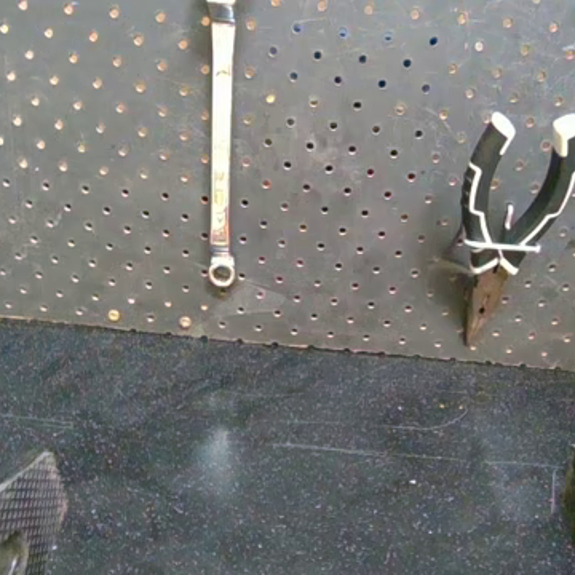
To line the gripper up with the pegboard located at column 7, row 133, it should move 19.8 cm left and 1.8 cm up.
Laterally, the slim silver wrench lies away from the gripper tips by 6.8 cm left.
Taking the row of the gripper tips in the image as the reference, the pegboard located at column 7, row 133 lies above it.
